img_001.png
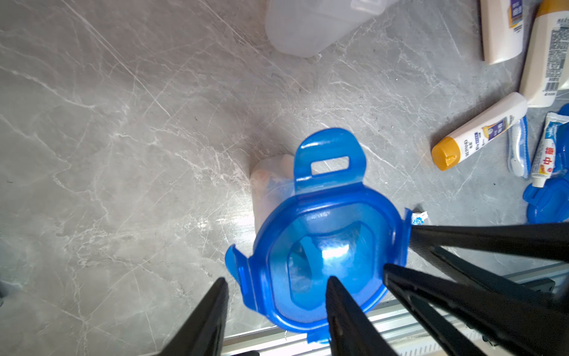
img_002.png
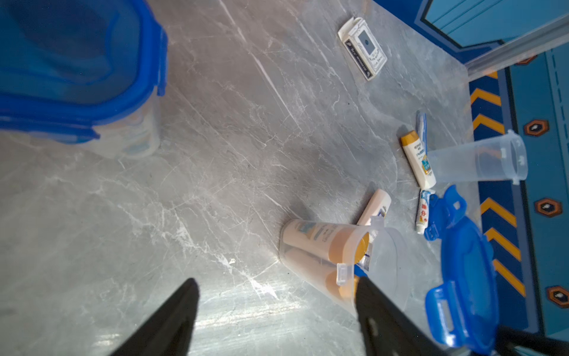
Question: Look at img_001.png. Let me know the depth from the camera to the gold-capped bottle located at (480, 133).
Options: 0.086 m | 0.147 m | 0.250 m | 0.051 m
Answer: 0.250 m

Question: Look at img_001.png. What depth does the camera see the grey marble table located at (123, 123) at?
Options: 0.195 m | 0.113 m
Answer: 0.195 m

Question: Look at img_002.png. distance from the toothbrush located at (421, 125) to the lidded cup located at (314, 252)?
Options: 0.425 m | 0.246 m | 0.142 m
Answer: 0.425 m

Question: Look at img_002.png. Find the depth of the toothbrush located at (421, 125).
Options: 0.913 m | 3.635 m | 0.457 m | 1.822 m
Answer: 0.457 m

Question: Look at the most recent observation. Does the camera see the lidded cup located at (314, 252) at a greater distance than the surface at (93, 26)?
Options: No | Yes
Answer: Yes

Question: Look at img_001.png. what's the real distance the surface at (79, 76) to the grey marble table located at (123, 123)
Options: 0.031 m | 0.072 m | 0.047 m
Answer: 0.047 m

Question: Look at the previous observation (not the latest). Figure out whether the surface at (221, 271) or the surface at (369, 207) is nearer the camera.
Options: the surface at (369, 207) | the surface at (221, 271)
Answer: the surface at (369, 207)

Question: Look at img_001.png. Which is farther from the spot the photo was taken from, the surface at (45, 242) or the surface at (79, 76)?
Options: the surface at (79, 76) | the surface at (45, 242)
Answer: the surface at (45, 242)

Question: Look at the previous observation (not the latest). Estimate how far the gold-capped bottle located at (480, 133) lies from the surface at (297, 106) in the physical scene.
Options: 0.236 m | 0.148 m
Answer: 0.236 m

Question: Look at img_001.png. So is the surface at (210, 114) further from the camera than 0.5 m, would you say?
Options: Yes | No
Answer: No

